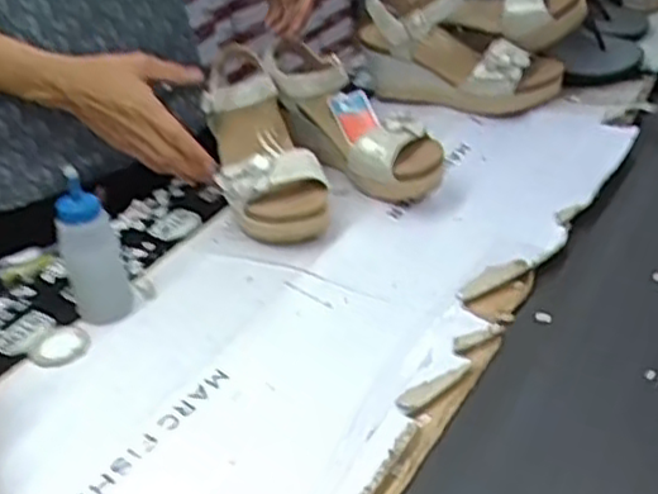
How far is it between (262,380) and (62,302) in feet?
0.76

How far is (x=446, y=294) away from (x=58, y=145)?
1.592 ft

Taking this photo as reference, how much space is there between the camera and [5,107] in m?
0.88

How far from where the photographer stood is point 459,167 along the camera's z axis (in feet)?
3.06

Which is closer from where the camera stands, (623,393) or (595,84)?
(623,393)

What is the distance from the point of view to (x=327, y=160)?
90.0cm

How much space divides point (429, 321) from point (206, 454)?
221mm

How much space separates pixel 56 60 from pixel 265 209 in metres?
0.27

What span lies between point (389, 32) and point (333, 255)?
14.48 inches

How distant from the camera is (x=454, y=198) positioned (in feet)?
2.85

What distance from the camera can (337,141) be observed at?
87.9 centimetres

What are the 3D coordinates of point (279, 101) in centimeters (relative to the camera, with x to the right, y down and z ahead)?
(-5.5, -15.8, 89.2)

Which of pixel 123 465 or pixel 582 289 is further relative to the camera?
pixel 582 289

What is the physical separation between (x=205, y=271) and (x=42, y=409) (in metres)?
0.20

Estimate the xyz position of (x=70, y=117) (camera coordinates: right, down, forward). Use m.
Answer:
(-0.281, -0.141, 0.886)

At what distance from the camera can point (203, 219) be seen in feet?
2.89

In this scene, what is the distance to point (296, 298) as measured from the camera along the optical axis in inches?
28.41

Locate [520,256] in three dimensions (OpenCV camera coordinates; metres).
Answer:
(0.172, 0.008, 0.731)

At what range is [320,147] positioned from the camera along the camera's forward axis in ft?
2.93

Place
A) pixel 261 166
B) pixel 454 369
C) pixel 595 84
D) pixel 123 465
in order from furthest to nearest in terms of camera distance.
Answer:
pixel 595 84 > pixel 261 166 > pixel 454 369 > pixel 123 465

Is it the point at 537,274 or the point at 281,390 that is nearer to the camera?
the point at 281,390

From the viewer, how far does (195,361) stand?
656 millimetres

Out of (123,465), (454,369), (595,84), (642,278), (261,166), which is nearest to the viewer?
(123,465)
